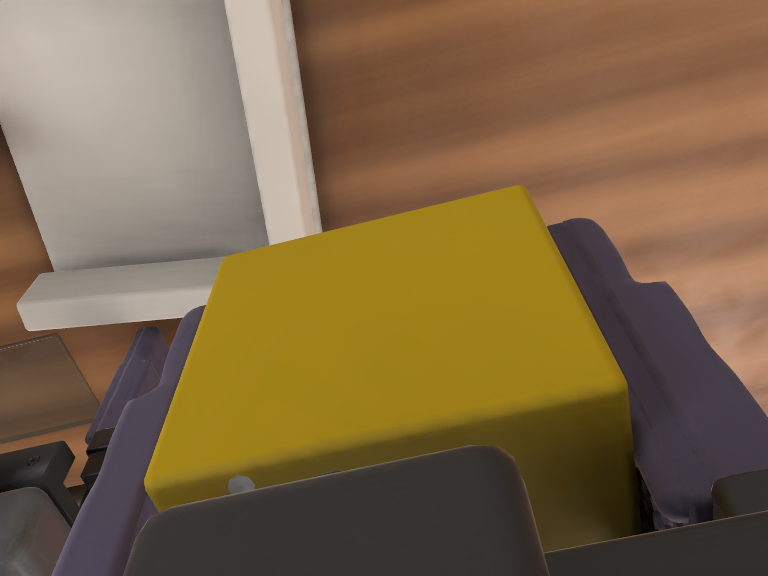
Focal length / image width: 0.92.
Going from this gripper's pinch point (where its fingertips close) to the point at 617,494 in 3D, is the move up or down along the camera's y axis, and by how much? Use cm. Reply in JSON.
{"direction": "down", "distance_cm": 2.2}

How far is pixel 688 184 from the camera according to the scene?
1.104ft

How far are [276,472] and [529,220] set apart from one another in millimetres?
64

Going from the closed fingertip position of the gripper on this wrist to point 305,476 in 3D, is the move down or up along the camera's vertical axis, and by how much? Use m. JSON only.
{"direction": "down", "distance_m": 0.019}

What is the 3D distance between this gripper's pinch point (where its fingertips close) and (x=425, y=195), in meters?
0.18

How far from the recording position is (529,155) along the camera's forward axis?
326 mm

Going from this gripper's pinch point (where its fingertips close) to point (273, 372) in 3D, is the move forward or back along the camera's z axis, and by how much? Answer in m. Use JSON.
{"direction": "back", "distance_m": 0.051}

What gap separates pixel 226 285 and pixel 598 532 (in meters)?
0.08

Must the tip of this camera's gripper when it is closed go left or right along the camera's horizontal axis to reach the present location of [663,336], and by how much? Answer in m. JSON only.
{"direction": "right", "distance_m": 0.040}

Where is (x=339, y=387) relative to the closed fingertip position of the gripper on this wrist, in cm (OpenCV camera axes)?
(-0.9, 0.8, -5.8)

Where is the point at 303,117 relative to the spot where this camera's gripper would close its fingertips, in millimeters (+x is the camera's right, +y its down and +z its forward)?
(-38, -80, 148)

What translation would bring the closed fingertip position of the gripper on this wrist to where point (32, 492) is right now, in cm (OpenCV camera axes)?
(-12.0, 6.2, 7.7)

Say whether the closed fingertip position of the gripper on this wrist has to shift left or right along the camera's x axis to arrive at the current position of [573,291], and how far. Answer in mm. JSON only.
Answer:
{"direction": "right", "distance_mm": 25}

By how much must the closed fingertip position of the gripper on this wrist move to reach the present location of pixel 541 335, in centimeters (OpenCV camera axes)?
(1.9, 0.0, -6.0)

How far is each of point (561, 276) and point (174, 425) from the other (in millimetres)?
62

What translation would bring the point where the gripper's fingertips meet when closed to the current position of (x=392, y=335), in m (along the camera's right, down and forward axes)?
(-0.002, 0.001, -0.050)

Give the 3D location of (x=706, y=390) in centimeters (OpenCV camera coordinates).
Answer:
(4.4, 1.4, 9.6)

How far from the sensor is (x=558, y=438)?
0.299 feet

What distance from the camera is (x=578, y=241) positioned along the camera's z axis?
5.41 inches

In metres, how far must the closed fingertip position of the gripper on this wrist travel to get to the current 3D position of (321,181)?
0.18
